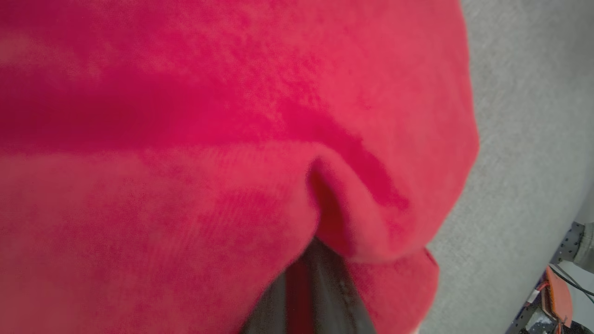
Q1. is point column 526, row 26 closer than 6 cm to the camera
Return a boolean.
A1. false

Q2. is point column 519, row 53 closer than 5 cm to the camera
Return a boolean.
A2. false

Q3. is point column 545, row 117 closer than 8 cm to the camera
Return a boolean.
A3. false

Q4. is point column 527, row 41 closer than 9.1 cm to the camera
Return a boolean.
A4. false

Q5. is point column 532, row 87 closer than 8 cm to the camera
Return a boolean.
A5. false

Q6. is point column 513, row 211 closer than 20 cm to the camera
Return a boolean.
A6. true

